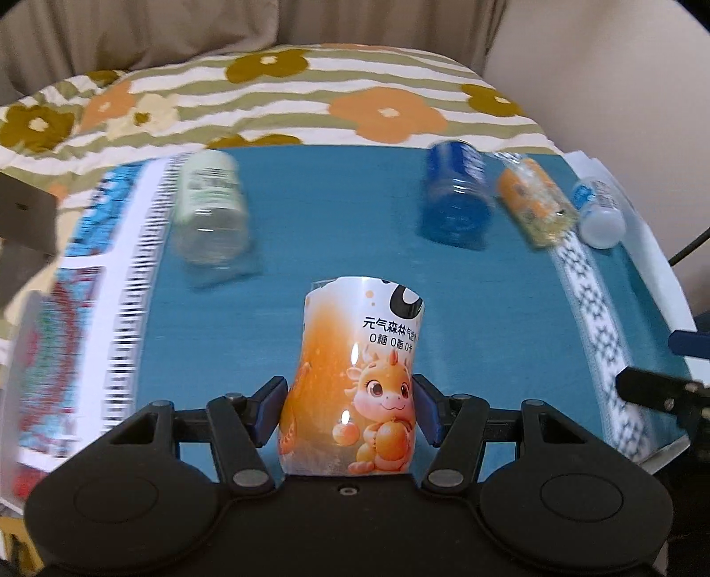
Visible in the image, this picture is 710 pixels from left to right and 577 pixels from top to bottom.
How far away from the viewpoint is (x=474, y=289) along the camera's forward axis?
10.74 inches

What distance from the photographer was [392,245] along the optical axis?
287 mm

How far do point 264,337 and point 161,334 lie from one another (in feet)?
0.283

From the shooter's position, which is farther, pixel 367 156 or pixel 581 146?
pixel 581 146

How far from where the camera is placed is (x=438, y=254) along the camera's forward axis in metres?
0.288

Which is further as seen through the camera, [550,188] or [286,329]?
[550,188]

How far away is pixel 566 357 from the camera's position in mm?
248

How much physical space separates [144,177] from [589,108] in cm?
112.3

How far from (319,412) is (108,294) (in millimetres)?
249

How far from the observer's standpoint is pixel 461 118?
2.405 feet

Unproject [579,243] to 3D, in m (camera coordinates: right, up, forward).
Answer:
(0.272, 0.075, 0.316)

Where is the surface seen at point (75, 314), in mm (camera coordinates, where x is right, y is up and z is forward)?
(-253, -7, 230)

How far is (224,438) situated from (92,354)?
232 millimetres

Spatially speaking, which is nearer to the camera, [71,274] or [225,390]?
[225,390]

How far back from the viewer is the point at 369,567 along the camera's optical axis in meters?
0.039

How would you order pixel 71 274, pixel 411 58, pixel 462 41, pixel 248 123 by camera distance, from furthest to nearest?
pixel 462 41 → pixel 411 58 → pixel 248 123 → pixel 71 274

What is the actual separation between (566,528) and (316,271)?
0.816 feet

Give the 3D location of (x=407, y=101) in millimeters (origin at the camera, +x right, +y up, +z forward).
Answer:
(155, 548, 750)

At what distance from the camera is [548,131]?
0.874 m

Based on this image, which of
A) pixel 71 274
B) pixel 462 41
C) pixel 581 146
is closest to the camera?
pixel 71 274

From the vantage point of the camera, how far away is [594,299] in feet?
0.921

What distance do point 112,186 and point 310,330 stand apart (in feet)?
1.172

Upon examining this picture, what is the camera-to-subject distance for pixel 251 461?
0.067m
